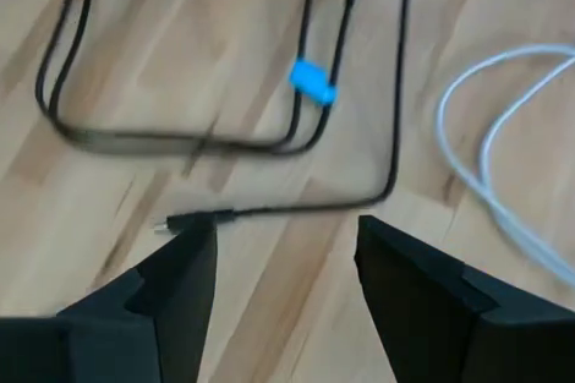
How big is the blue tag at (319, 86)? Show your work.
Actual size ≈ 3.3 cm
Edges: (292, 67), (335, 97)
Apparent size = sqrt((335 - 292)^2 + (97 - 67)^2) = 52 px
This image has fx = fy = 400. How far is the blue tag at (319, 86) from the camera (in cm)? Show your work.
Depth = focal length * actual size / apparent size = 400 * 3.3 / 52 = 25.4 cm
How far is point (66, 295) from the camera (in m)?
0.24
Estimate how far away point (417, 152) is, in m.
0.24
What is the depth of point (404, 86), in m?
0.25
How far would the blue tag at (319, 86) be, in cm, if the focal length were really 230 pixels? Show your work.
Depth = focal length * actual size / apparent size = 230 * 3.3 / 52 = 14.6 cm
